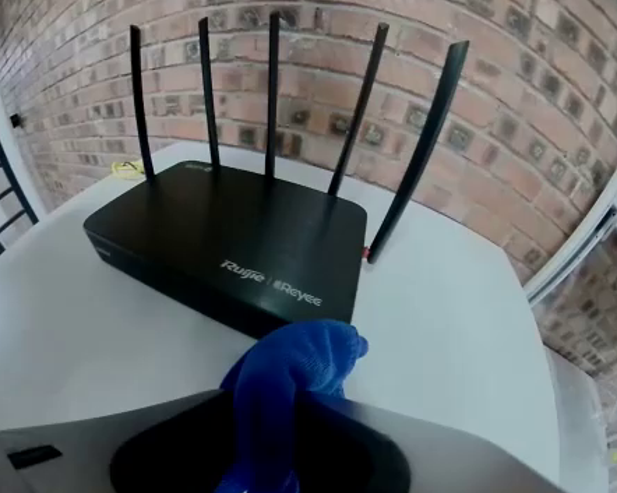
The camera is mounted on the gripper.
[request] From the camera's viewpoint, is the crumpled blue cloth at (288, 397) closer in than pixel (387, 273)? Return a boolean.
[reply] true
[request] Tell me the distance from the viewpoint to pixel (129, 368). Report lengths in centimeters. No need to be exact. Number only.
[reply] 10
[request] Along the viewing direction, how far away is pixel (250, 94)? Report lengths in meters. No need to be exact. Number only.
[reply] 0.39
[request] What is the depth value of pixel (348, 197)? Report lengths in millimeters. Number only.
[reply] 376
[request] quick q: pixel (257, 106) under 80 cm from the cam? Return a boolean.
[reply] true
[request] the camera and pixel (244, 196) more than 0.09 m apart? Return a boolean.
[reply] true
